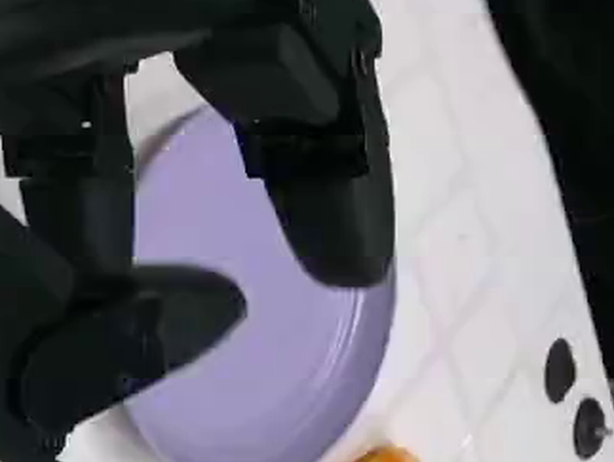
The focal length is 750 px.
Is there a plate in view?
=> yes
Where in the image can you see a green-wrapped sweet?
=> No green-wrapped sweet in view, so I can't say.
